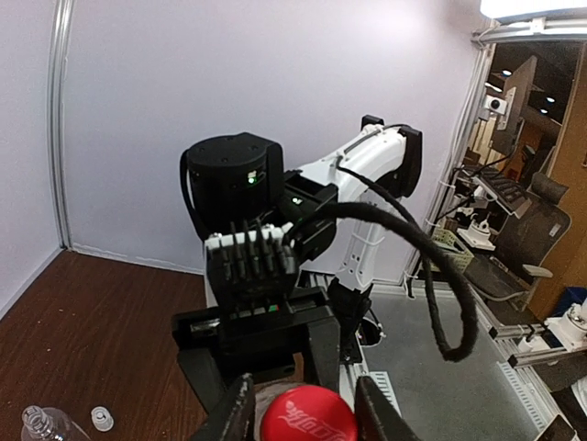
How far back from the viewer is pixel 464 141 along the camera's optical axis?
2.241 ft

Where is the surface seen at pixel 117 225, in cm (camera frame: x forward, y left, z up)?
(73.1, 49.4, 1.2)

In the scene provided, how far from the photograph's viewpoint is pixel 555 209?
1575 mm

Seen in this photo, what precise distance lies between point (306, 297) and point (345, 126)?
562 millimetres

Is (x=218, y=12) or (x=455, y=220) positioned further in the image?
(x=455, y=220)

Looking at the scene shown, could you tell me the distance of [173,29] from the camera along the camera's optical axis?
0.540 metres

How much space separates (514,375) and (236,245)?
31.90 inches

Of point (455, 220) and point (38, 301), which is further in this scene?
point (455, 220)

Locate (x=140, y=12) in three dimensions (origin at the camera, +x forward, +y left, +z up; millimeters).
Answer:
(510, 361, 488)

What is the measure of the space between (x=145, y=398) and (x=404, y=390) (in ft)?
1.563

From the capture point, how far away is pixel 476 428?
451mm

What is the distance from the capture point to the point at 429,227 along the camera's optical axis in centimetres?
78.5

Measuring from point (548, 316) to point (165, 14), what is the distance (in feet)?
10.208

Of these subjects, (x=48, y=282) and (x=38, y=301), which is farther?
(x=48, y=282)

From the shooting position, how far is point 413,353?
24.96 inches

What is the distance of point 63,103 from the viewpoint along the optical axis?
1.878ft

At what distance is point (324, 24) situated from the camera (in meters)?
0.565
